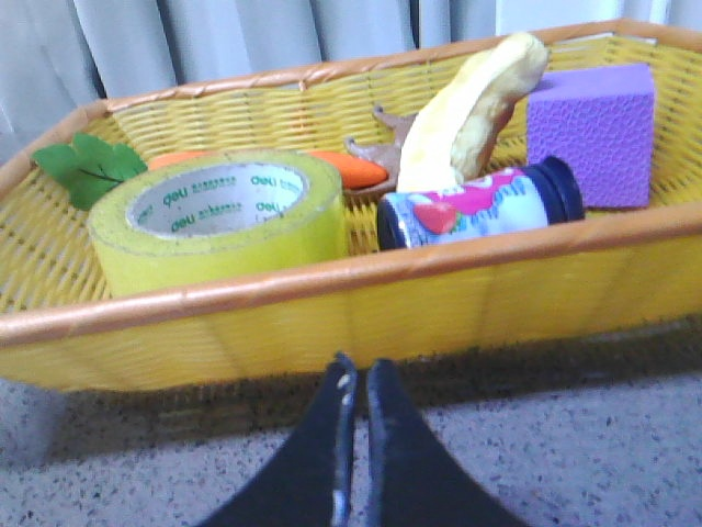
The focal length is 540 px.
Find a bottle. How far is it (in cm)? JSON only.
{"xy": [518, 198], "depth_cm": 21.9}
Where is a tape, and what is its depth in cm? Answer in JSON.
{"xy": [227, 214], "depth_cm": 29.0}
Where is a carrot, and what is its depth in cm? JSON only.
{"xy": [359, 172], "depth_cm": 32.6}
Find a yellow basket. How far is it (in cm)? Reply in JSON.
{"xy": [608, 271], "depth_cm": 16.5}
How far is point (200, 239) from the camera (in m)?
0.205
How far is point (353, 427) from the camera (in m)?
0.088
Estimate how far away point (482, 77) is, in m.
0.292
